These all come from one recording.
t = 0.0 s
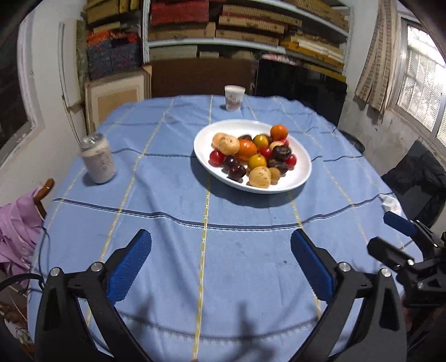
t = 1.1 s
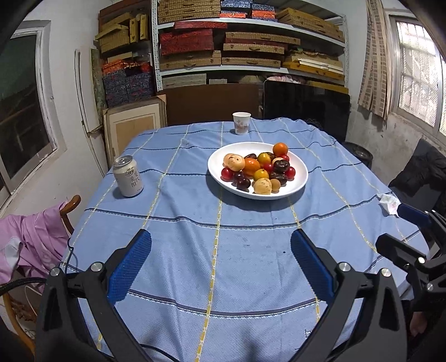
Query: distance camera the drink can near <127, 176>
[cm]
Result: I'd estimate 35.8 cm.
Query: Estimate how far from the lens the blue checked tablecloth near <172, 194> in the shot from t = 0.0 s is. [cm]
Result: About 28.9 cm from the camera.
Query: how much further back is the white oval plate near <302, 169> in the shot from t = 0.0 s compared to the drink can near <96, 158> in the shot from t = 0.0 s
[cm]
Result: The white oval plate near <302, 169> in the shot from t = 0.0 s is 7.8 cm farther back.
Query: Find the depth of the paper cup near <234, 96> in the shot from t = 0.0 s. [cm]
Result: Approximately 54.1 cm.
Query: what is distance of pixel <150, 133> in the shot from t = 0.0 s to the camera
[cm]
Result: Looks like 44.1 cm.
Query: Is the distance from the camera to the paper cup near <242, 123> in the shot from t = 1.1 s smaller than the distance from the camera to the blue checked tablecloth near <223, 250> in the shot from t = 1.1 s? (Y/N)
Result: N
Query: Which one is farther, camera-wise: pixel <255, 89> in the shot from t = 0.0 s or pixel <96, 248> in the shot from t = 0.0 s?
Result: Pixel <255, 89> in the shot from t = 0.0 s is the farther one.
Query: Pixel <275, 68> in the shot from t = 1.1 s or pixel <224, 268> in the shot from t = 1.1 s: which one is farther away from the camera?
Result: It's pixel <275, 68> in the shot from t = 1.1 s.
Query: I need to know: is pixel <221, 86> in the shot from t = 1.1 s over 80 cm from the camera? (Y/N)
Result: Y
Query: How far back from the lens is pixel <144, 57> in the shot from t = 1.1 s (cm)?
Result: Pixel <144, 57> in the shot from t = 1.1 s sits about 144.1 cm away.
